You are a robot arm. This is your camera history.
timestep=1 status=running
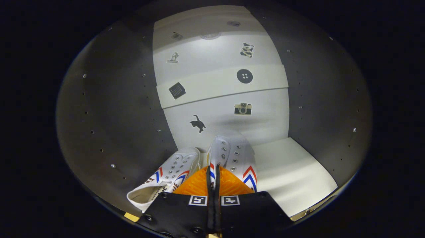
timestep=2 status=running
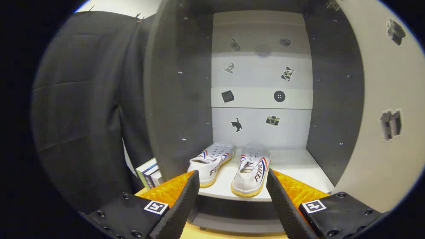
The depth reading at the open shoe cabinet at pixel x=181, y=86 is 11.4 in.
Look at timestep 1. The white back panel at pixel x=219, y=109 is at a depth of 10.2 in.
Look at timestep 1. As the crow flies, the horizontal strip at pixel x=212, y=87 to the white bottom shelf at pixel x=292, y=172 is 10.7 in.
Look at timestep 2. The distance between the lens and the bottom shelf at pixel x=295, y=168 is 11.7 in.
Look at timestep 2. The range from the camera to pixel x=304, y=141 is 15.7 in.
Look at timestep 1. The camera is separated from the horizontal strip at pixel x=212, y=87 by 9.6 in.
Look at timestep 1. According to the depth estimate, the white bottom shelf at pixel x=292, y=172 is 5.8 in from the camera.
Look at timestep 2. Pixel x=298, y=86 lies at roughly 14.8 in from the camera.
